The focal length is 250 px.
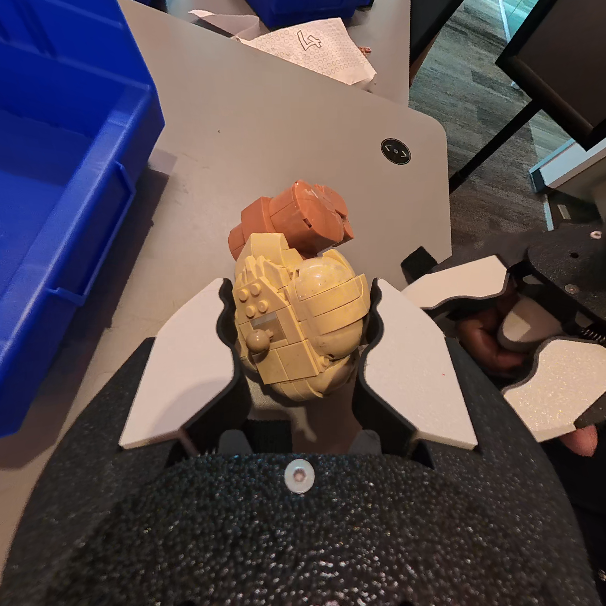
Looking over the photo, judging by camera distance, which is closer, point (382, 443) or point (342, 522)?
point (342, 522)

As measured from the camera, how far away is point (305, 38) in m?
0.357

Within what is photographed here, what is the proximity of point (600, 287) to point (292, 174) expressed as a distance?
0.219 m

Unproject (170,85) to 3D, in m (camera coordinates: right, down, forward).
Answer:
(-0.119, -0.195, 0.227)

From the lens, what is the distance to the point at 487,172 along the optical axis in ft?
5.505

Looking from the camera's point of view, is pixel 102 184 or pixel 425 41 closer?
pixel 102 184

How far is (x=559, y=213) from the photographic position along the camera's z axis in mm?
1693

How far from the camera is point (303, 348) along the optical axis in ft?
0.358

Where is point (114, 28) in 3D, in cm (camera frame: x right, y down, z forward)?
(-10.0, -14.5, 13.4)

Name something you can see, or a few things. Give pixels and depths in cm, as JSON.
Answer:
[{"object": "grey table", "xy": [278, 131], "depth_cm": 24.1}, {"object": "crumpled printed paper", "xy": [311, 49], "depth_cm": 35.3}, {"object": "big blue bin", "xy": [65, 196], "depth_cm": 12.6}, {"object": "round black control", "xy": [395, 151], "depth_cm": 27.0}]

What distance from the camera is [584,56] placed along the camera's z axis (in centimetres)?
40.7

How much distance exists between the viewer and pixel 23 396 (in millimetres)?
114

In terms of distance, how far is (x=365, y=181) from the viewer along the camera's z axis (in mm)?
247

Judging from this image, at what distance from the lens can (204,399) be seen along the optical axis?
6.7 centimetres

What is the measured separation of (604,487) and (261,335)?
28.3 centimetres

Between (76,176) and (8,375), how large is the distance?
0.323 feet

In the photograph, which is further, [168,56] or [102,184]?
[168,56]

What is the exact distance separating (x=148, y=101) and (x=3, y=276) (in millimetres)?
137
